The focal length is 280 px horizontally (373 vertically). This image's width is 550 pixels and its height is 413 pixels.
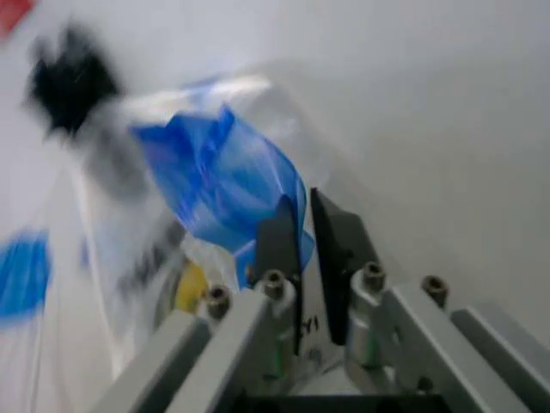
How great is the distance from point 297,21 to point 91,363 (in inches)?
19.16

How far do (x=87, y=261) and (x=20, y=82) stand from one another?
6.89 inches

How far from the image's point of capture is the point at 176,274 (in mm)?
307

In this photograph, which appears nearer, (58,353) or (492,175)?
(492,175)

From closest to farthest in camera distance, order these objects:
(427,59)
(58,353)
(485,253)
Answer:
(427,59) → (485,253) → (58,353)

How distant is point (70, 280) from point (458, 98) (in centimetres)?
50.0

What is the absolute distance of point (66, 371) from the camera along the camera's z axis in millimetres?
460

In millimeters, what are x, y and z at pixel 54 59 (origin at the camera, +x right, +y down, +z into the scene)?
(-221, -114, 278)

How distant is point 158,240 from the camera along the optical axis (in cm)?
29.9

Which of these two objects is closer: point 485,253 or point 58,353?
point 485,253

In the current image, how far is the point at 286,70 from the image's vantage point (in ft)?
0.86

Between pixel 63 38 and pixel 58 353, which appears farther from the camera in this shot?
pixel 58 353

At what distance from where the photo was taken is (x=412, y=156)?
0.28 meters

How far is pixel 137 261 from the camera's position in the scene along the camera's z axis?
0.30 meters

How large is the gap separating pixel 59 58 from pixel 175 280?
200 mm

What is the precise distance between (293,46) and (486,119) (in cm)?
19.0

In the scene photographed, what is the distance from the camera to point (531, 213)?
0.940 feet

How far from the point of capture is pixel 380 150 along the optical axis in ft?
0.92

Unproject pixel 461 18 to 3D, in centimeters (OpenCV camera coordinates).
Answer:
(16.3, -12.3, 23.6)

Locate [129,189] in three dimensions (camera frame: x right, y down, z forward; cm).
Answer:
(-14.5, -1.5, 28.1)

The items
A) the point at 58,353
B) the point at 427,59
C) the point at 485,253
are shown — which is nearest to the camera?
the point at 427,59

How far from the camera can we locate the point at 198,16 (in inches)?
10.08

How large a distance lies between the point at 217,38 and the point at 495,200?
30.6 cm
